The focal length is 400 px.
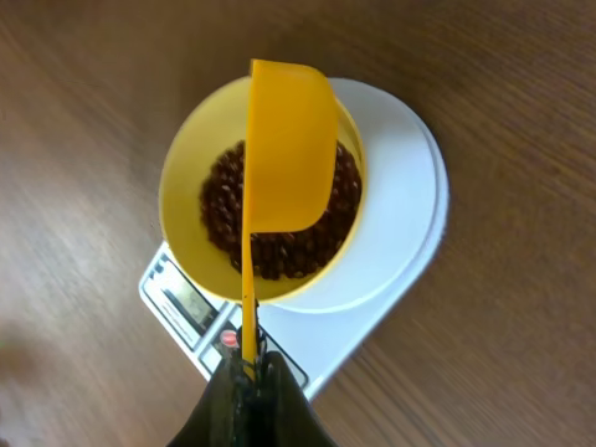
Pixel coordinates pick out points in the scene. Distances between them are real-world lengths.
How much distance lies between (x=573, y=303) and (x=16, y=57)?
22.33 inches

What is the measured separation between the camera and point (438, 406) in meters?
0.239

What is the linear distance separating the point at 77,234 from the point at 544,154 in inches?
14.61

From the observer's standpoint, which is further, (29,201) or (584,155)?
(29,201)

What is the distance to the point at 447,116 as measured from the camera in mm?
259

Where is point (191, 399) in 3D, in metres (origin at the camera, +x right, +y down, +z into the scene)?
(-0.080, 0.133, 0.298)

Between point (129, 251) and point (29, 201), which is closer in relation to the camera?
point (129, 251)

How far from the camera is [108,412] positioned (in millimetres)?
324

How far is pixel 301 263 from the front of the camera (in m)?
0.231

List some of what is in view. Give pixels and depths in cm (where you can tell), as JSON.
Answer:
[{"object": "beans", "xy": [226, 205], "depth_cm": 24.5}, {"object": "single yellow scoop", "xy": [291, 149]}]

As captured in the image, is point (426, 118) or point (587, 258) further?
point (426, 118)

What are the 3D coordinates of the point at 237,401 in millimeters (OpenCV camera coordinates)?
(-10, 30, 68)

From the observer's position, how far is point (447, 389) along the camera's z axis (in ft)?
0.784

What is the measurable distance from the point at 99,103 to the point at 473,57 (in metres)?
0.323

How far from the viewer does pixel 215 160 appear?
239 millimetres

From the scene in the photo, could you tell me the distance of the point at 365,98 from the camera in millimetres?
239

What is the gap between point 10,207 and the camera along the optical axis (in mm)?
406

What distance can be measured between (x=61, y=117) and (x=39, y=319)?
206mm
